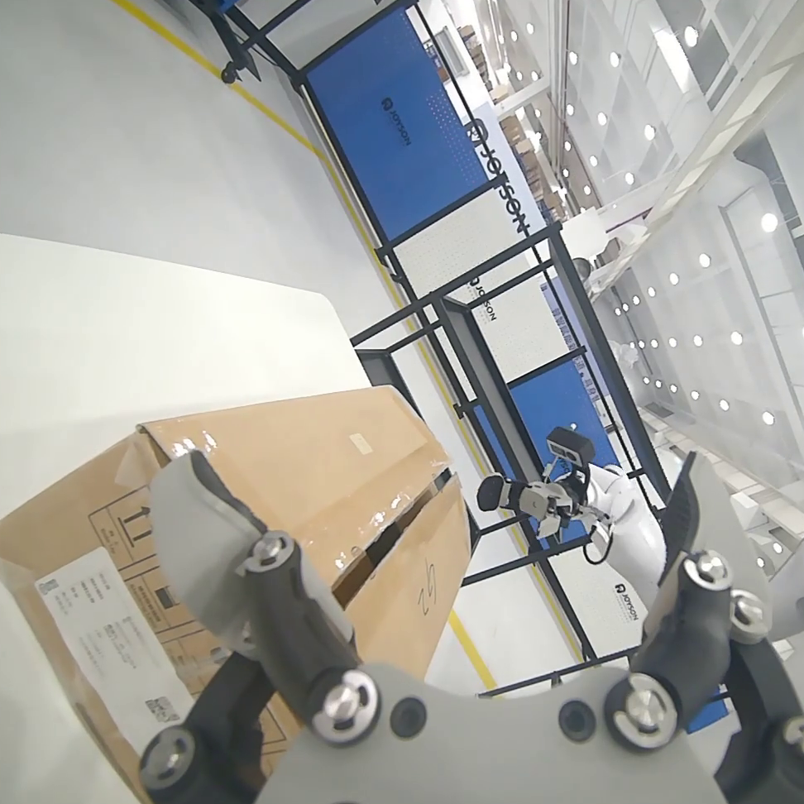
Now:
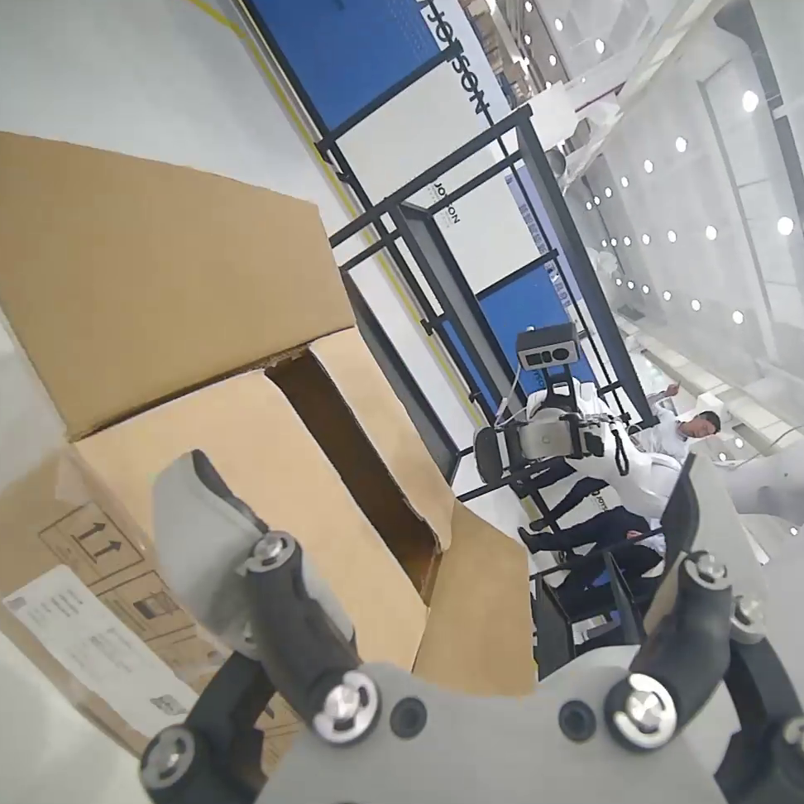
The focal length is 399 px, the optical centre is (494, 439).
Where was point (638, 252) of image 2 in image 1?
[666, 354]
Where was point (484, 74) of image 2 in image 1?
[526, 200]
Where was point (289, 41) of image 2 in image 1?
[363, 168]
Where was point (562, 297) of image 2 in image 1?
[591, 392]
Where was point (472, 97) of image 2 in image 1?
[515, 219]
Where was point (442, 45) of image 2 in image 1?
[491, 176]
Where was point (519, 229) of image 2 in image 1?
[551, 329]
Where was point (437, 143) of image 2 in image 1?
[481, 254]
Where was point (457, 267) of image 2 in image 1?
[490, 357]
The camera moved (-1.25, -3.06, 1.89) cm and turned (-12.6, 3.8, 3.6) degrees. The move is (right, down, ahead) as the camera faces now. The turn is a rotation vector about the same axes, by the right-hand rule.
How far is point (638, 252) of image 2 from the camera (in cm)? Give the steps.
Same point in image 1: (666, 354)
Lens distortion: small
Without the rotation = (666, 354) rotated by (12.6, -3.8, -3.6) degrees = (639, 249)
Disparity in y = 249 - 252 = -3 px, too small to triangulate
Estimated depth: about 618.6 cm
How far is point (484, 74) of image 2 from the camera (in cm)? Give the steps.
Same point in image 1: (526, 200)
Lens distortion: too large to triangulate
Estimated depth: about 242.1 cm
